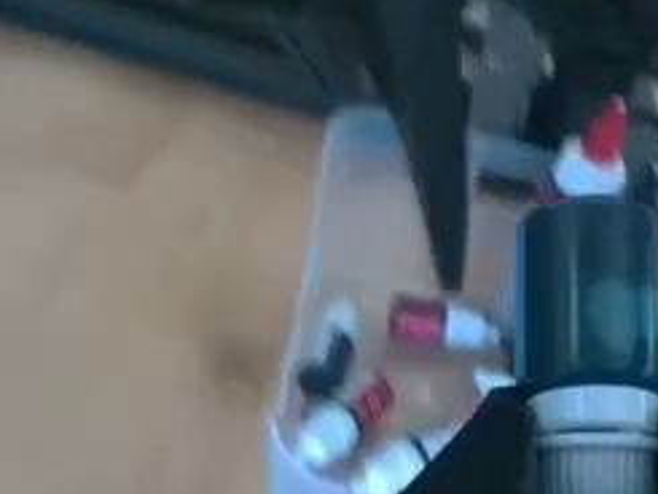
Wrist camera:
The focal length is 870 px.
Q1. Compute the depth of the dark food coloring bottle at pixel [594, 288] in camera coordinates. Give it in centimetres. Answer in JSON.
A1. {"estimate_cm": 9}

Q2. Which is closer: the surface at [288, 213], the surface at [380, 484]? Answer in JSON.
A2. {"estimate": "surface at [380, 484]"}

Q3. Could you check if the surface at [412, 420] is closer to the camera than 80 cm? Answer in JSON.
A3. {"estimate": true}

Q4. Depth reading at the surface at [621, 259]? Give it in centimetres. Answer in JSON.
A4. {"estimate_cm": 9}

